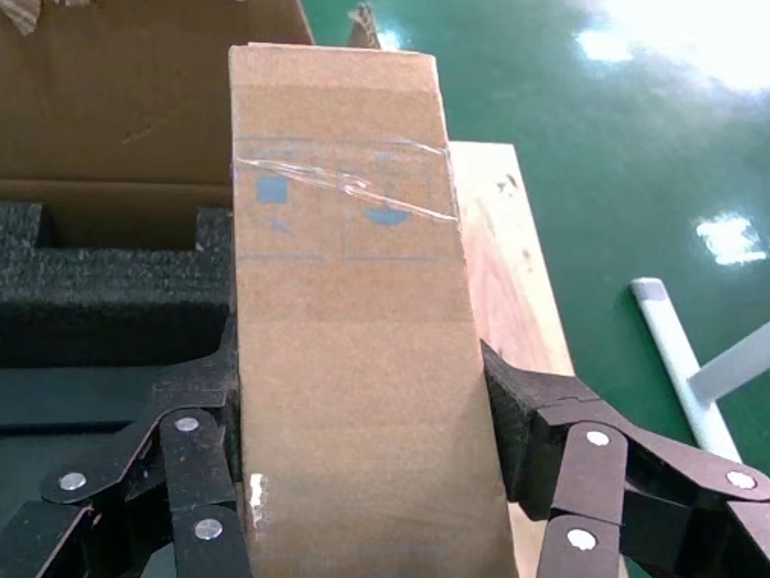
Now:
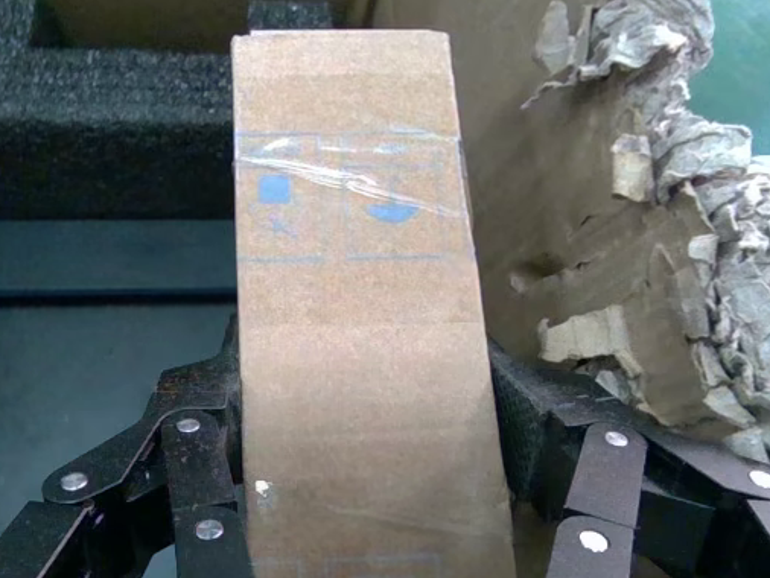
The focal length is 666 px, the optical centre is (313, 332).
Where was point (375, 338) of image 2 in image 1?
moved
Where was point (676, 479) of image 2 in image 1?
on the gripper
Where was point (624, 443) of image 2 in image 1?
on the gripper
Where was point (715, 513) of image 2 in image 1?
on the gripper
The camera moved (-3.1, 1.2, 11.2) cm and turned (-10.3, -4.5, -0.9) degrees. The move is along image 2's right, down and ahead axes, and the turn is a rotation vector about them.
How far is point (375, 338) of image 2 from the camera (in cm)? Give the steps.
Match in image 1: it moved, so can't triangulate
Depth ≈ 13.4 cm
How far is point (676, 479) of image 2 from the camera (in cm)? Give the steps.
Match in image 1: it moves with the camera, so can't triangulate
Depth ≈ 10.5 cm
